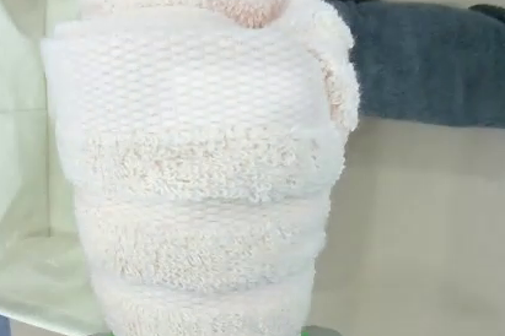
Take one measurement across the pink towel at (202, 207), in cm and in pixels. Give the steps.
Actual span ≈ 5.3 cm
Endpoints: (78, 223), (330, 191)
Apparent span = sqrt((330 - 78)^2 + (223 - 191)^2) = 254 px
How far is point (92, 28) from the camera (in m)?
0.076
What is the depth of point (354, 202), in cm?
35.1
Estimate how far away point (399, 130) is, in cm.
32.9
